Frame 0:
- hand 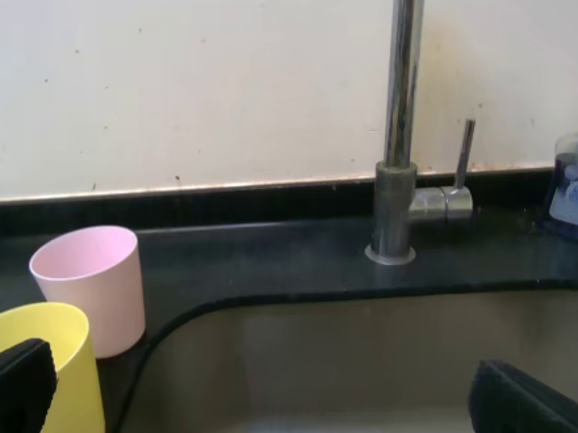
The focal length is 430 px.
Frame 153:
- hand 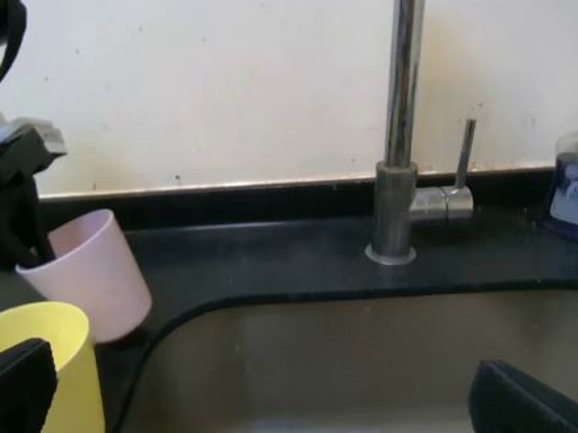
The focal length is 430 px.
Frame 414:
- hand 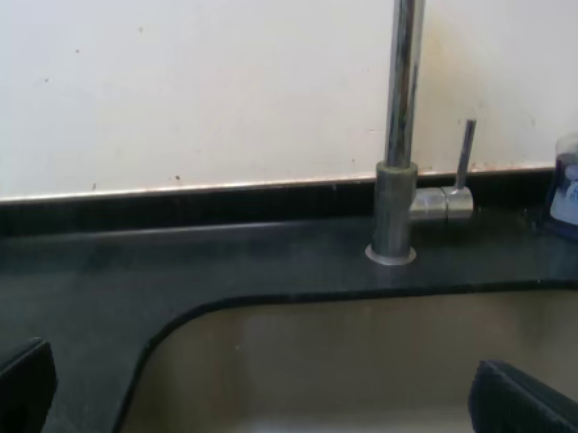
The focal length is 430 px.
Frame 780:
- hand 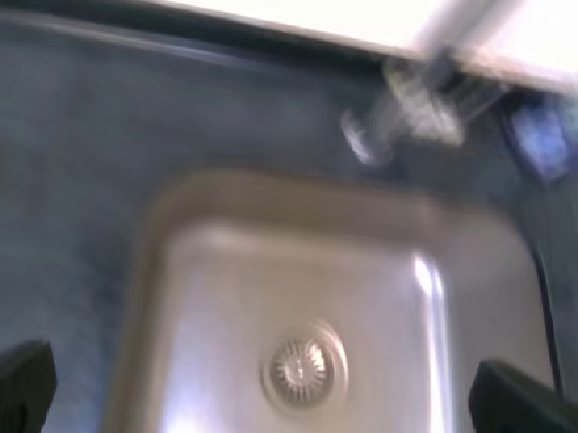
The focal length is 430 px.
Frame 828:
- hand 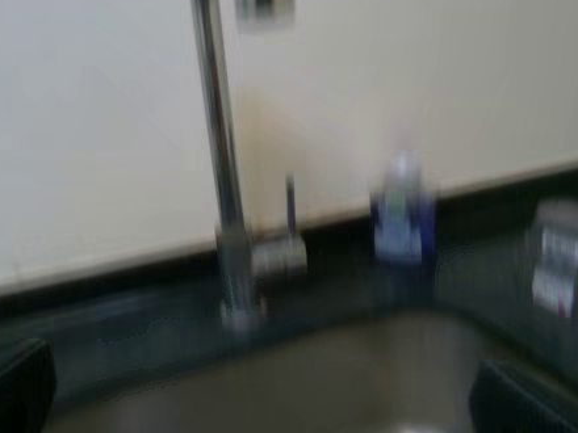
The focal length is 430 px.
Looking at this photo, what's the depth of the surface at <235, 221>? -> 41.4 cm
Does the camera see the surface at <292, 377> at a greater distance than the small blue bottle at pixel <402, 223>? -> no
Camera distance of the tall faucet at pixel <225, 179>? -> 39.9 cm
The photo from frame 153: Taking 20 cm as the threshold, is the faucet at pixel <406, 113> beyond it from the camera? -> yes
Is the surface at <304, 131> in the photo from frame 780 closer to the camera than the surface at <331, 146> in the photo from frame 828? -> yes
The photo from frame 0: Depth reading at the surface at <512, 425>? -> 8.5 cm
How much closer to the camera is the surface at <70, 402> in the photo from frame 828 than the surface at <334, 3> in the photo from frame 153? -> 8.7 cm
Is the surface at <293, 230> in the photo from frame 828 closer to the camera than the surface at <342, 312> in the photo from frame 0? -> no
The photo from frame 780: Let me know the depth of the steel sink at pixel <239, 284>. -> 39.6 cm
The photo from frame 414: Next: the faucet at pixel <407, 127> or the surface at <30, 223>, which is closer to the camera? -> the faucet at pixel <407, 127>
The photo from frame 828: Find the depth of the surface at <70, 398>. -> 34.8 cm
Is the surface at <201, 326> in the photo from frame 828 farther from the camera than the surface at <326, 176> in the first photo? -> no
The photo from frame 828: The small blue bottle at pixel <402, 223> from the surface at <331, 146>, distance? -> 13.2 cm
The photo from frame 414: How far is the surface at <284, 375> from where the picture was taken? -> 35.8 cm
